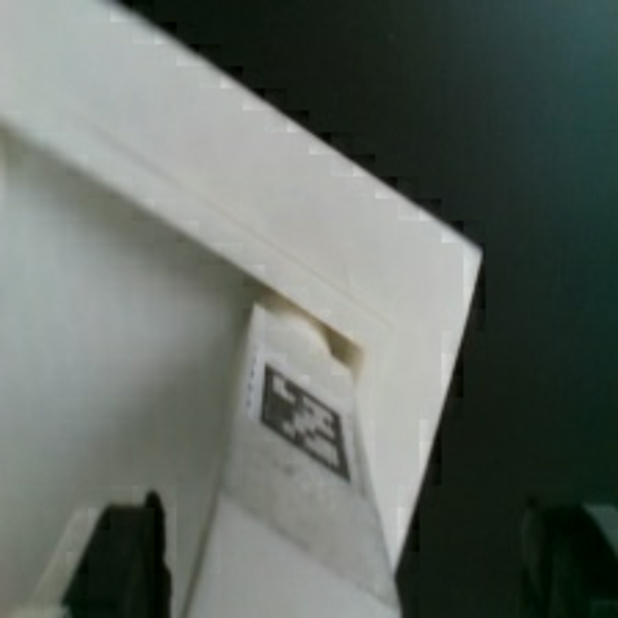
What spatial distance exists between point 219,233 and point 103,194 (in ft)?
0.158

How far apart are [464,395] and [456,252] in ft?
0.162

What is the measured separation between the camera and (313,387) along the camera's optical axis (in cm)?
11.3

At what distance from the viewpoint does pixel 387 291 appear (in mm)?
128

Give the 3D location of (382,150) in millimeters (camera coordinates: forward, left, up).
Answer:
(151, -24, 30)

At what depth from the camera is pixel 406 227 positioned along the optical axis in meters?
0.126

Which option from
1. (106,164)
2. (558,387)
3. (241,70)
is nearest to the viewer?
(106,164)

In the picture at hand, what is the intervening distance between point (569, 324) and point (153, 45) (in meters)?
0.154

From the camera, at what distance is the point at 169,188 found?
12.0cm

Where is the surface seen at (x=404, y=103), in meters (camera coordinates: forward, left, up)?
(0.150, -0.031, 0.039)

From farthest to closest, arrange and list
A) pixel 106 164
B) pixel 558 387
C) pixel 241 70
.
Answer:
1. pixel 558 387
2. pixel 241 70
3. pixel 106 164

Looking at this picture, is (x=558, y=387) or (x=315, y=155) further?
(x=558, y=387)

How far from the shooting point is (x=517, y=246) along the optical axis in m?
0.160

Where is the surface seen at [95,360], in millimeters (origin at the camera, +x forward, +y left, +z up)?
(151, 75, -11)

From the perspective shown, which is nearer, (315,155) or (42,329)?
(315,155)

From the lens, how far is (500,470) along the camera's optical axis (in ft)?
0.564

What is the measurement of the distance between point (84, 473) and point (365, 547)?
119mm

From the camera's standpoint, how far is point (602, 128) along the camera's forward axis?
0.513 feet

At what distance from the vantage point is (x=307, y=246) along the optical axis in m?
0.125

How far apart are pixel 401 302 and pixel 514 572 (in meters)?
0.098

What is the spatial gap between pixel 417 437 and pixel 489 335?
47 millimetres

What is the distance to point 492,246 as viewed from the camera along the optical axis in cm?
15.9

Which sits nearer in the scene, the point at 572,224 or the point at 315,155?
the point at 315,155
